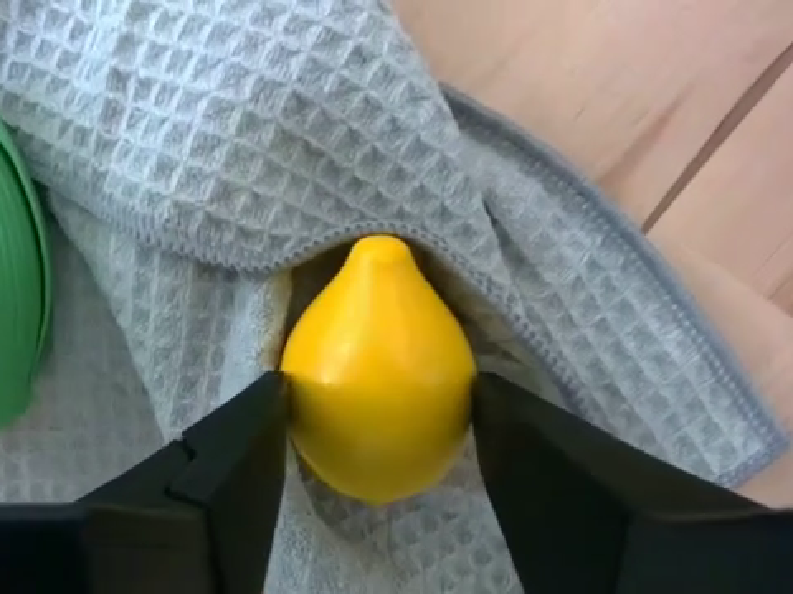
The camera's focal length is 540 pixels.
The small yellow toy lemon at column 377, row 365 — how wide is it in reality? It measures about 3.8 centimeters.
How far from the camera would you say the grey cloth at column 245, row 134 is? Somewhere near 10.3 centimeters.
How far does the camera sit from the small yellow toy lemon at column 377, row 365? Looks like 9.6 centimeters.
